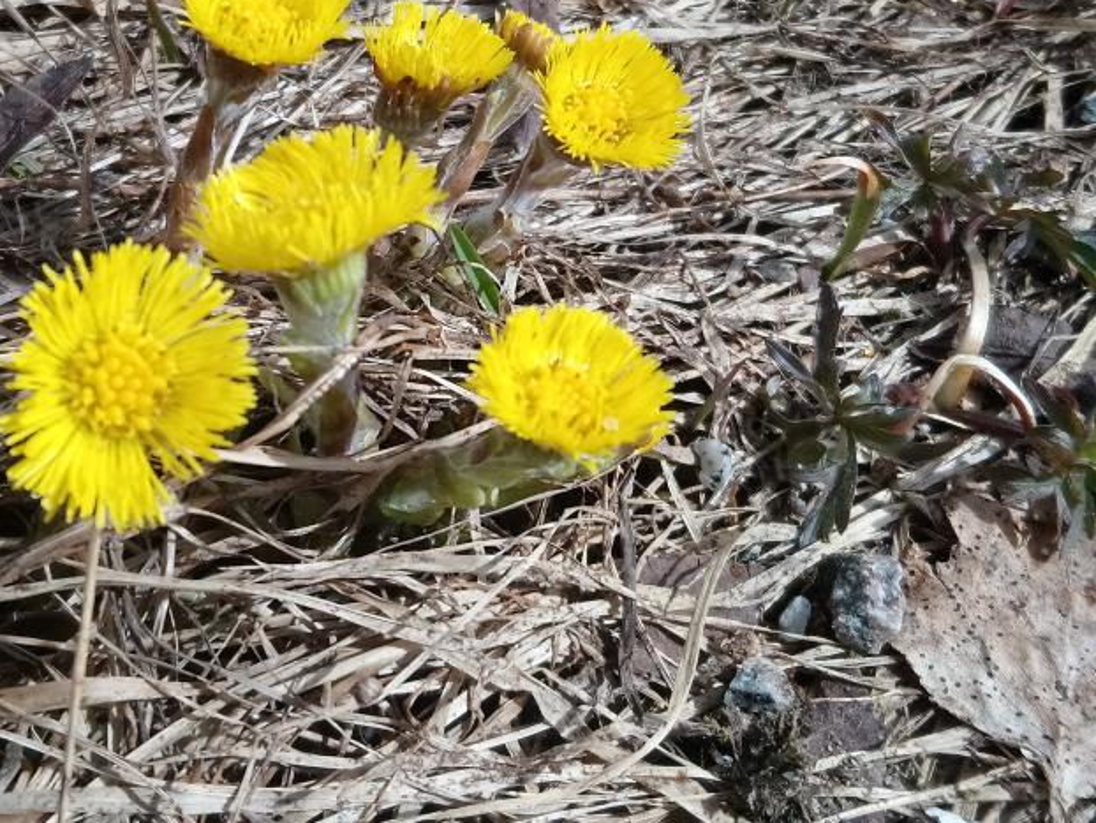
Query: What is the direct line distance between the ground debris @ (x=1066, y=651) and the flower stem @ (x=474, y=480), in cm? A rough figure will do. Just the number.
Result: 9
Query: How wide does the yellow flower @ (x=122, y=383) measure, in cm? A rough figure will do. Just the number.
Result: 3
